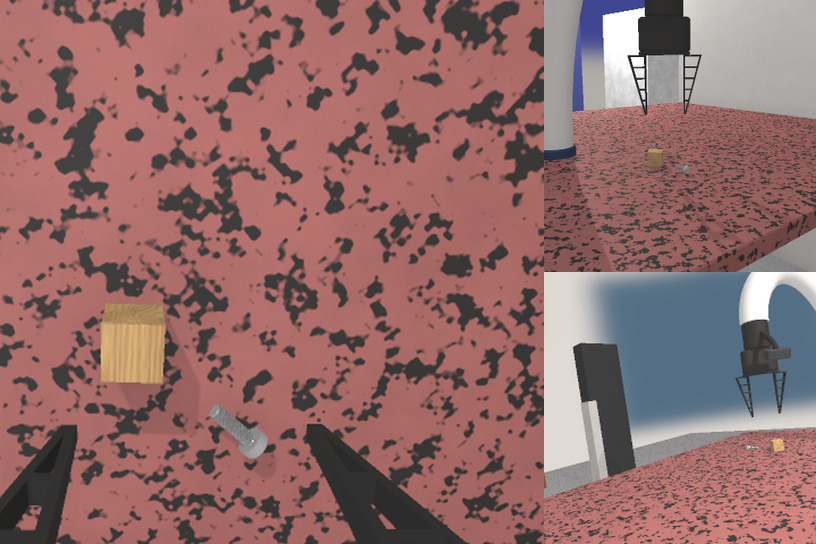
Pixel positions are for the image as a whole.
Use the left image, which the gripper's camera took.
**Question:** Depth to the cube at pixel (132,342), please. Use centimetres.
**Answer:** 21.9

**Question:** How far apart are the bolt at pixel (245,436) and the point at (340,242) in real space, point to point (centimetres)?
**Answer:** 10.9

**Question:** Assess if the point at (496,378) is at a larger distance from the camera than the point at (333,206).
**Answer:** Yes

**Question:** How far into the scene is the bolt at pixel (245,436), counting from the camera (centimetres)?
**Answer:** 26.5

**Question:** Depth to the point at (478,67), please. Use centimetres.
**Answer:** 25.7

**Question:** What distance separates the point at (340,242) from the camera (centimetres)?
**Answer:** 26.3

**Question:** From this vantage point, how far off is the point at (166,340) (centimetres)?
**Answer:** 25.3

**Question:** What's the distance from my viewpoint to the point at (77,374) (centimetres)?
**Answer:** 24.6

